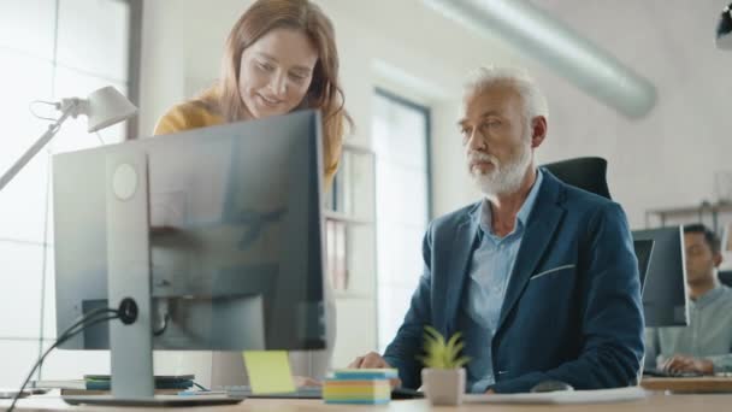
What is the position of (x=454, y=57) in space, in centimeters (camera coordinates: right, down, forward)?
(68, -114, 631)

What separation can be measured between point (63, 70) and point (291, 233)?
3.05m

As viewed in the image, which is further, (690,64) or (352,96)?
(690,64)

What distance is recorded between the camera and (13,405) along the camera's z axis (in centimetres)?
117

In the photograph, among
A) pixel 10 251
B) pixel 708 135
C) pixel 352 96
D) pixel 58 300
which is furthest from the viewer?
pixel 708 135

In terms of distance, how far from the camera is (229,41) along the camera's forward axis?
205cm

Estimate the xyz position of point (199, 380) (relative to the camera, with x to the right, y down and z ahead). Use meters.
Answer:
(-0.64, 0.67, 3.14)

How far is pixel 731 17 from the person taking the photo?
12.0 feet

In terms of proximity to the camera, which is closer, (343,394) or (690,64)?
(343,394)

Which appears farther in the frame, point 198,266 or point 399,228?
point 399,228

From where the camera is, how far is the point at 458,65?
20.9 ft

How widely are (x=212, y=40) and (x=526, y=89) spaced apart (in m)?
2.50

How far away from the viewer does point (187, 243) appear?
4.06 feet

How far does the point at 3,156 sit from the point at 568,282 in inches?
105

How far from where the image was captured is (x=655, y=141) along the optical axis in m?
6.25

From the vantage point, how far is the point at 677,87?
20.4ft

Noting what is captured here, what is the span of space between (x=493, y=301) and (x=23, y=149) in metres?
2.47

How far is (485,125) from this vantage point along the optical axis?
2131mm

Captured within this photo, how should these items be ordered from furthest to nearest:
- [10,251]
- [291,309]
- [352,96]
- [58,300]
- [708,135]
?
[708,135] → [352,96] → [10,251] → [58,300] → [291,309]

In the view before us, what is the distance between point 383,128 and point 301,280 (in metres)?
4.88

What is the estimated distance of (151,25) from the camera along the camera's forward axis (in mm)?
4066

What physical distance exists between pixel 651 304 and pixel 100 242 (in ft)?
7.14

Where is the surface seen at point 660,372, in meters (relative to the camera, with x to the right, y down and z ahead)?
(1.08, 0.61, 3.02)
